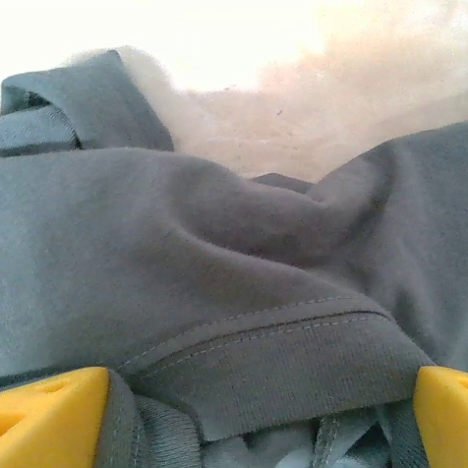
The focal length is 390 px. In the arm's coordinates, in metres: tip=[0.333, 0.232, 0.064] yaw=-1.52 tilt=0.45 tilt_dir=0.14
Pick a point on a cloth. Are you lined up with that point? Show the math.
Cloth: pixel (263, 319)
Going straight down, the gripper lands at: (265, 386)
Gap right in the picture: about 0.000 m
Gap up in the picture: about 0.016 m
Picture right, in the arm's axes = (cos(yaw), sin(yaw)) = (cos(-1.52), sin(-1.52)) = (0.051, -0.999)
Picture up, in the arm's axes = (-sin(yaw), cos(yaw)) = (0.999, 0.051)
Move = gap right * picture right + gap up * picture up = 0.000 * (0.051, -0.999) + 0.016 * (0.999, 0.051) = (0.016, 0.001) m
Target = tip + move = (0.333, 0.232) + (0.016, 0.001) = (0.349, 0.233) m
Length of the move = sqrt(0.016^2 + 0.001^2) = 0.016 m
Lined up (within 0.02 m)? 0.016 < 0.02, so yes
